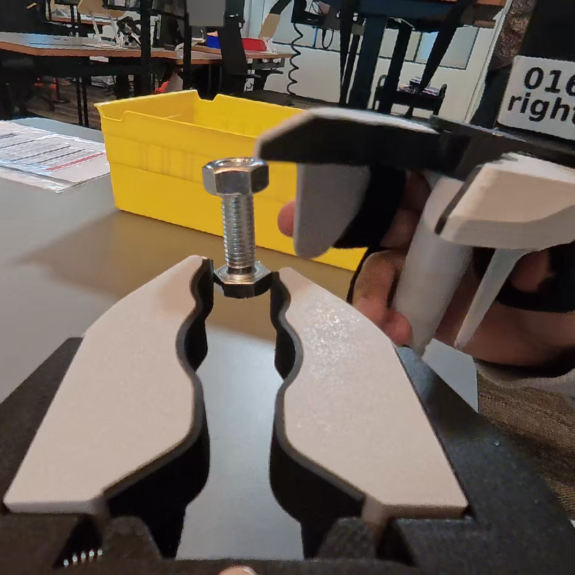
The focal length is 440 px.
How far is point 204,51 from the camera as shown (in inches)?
136.54

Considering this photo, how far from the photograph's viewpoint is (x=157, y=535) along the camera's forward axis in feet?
0.548

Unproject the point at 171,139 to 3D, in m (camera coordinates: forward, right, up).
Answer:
(0.386, -0.107, 0.133)

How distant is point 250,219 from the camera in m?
0.122

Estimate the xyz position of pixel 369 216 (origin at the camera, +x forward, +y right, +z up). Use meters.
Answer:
(0.183, 0.032, 0.029)

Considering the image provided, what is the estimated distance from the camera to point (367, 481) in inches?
2.65

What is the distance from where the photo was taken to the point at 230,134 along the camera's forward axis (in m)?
0.368

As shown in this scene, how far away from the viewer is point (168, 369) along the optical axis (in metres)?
0.085

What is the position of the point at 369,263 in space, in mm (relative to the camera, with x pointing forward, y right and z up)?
(201, 35, 11)

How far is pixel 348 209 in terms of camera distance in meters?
0.174

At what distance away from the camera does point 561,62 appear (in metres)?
0.195

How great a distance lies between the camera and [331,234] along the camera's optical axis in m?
0.176
